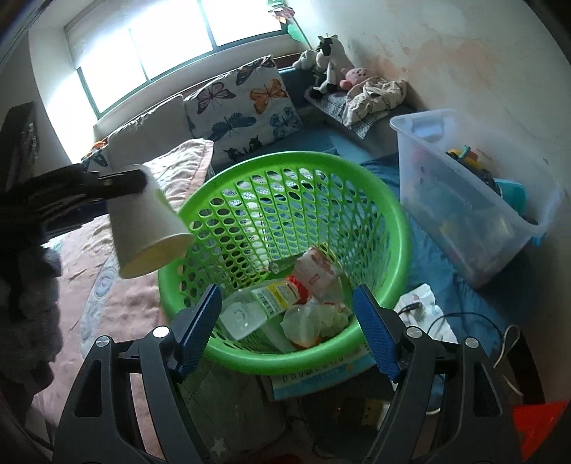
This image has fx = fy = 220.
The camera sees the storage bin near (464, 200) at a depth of 32.5 centimetres.
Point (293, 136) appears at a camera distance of 110.6 centimetres.
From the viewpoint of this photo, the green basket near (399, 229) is 18.8 centimetres away.
